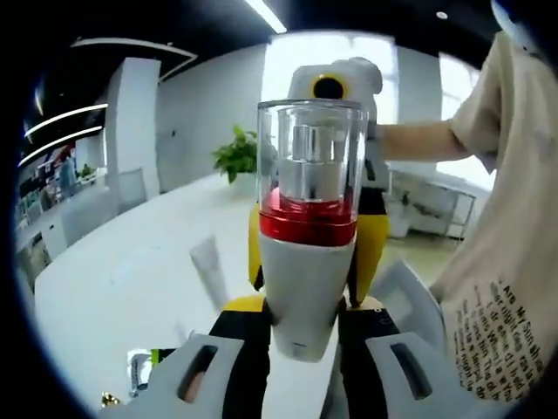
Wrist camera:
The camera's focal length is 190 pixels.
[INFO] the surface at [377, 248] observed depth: 9 cm.
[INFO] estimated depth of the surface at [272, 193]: 6 cm.
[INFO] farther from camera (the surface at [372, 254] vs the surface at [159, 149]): The surface at [159, 149].
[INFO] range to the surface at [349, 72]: 10 cm.
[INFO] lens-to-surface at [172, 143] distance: 240 cm.
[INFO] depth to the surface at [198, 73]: 192 cm.
